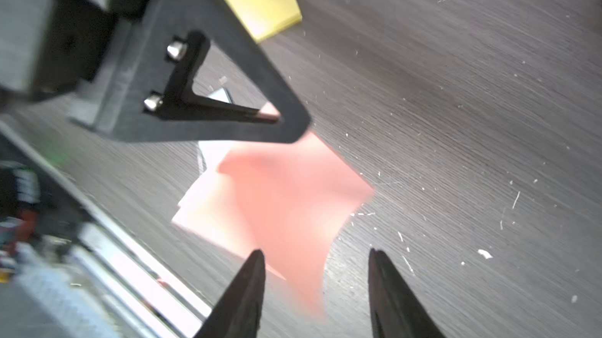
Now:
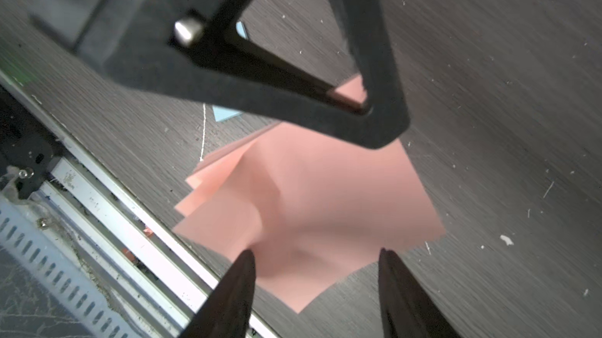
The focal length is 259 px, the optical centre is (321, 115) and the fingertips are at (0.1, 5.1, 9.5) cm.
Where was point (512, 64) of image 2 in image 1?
[460, 89]
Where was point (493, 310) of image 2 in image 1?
[485, 327]
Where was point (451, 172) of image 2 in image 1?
[421, 194]
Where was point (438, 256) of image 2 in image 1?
[422, 277]
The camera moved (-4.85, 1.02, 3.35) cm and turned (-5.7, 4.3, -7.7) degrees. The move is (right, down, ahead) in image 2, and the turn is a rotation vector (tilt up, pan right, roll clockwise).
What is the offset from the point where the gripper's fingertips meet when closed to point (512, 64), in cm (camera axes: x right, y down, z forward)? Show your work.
Same point in image 1: (460, 89)
Lens distortion: small
Without the rotation = (460, 89) rotated by (5.7, -4.3, 7.7) degrees = (441, 81)
Shift in x = 441 - 512 = -71 px
Pixels from centre = 441 - 321 = 120 px
Depth = (focal length · move right - pixels from centre · move ahead) / shift = (259 · (-4.85) - 120 · 3.35) / (-71) = (-1256.15 - 402) / (-71) = -1658.15 / (-71) = 23.4 cm
Right of the camera ≈ 17.3 cm
Down from the camera ≈ -4.3 cm
From the fingertips = (right, down, depth) - fingertips = (17.3, -4.3, 23.4) - (0.1, 5.1, 9.5) = (17.2, -9.4, 13.9) cm
Between the fingers? no
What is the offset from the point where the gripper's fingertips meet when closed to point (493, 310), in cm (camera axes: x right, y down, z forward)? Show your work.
Same point in image 1: (485, 327)
Lens distortion: small
Without the rotation = (485, 327) rotated by (5.7, -4.3, 7.7) degrees = (424, 297)
Shift in x = 424 - 493 = -69 px
Pixels from centre = 424 - 321 = 103 px
Depth = (focal length · move right - pixels from centre · move ahead) / shift = (259 · (-4.85) - 103 · 3.35) / (-69) = (-1256.15 - 345.05) / (-69) = -1601.2 / (-69) = 23.2 cm
Right of the camera ≈ 15.5 cm
Down from the camera ≈ 16.4 cm
From the fingertips = (right, down, depth) - fingertips = (15.5, 16.4, 23.2) - (0.1, 5.1, 9.5) = (15.4, 11.3, 13.7) cm
Between the fingers? no
